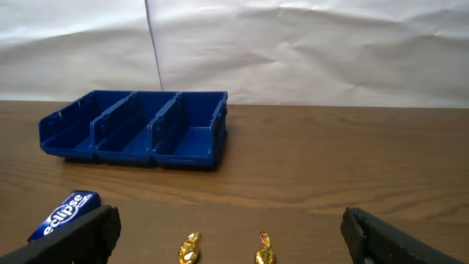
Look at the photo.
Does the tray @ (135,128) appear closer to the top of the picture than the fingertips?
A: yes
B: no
A
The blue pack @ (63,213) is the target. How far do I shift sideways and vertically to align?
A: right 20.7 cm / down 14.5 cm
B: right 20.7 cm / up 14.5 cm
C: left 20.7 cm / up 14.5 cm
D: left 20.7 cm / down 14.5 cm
D
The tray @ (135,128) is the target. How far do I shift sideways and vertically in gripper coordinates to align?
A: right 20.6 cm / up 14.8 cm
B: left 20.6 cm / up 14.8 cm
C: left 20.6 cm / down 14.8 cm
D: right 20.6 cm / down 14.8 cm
C
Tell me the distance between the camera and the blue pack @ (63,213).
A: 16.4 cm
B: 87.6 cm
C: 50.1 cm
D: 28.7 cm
D
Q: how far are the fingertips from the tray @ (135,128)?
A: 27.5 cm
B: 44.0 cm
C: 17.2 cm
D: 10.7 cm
B
